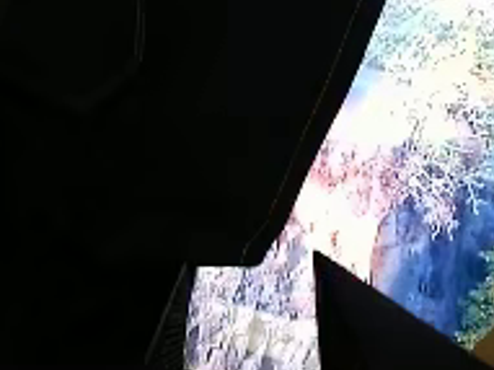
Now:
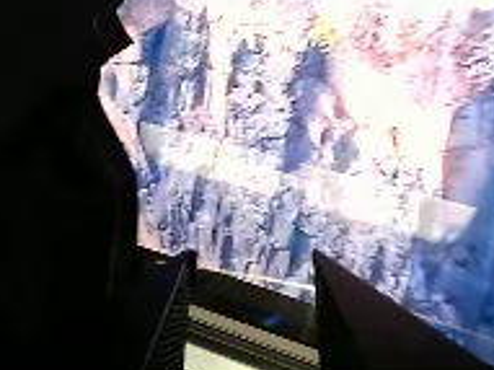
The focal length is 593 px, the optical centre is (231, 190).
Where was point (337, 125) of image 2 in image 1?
[290, 230]
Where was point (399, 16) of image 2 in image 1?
[341, 149]
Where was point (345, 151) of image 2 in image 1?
[295, 250]
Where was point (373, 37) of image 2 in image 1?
[321, 164]
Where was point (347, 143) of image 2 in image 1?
[297, 244]
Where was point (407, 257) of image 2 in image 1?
hidden
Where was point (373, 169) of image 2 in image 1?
hidden
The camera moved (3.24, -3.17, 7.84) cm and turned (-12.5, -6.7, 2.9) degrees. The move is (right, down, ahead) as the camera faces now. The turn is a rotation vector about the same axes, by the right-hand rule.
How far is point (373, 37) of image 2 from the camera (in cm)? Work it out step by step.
In image 1: (321, 164)
Lens distortion: small
Corrected for the turn = (321, 164) rotated by (12.5, 6.7, -2.9) degrees = (393, 22)
Disparity in x = 393 - 373 = 20 px
Pixels from centre = 393 - 231 = 162 px
Depth = (focal length * move right - pixels from centre * move ahead) / disparity = (593 * 3.24 - 162 * 7.84) / 20 = (1921.32 - 1270.08) / 20 = 651.24 / 20 = 32.6 cm
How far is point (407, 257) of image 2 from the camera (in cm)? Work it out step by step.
In image 1: hidden, so can't triangulate
Depth by eye ≈ 34.1 cm
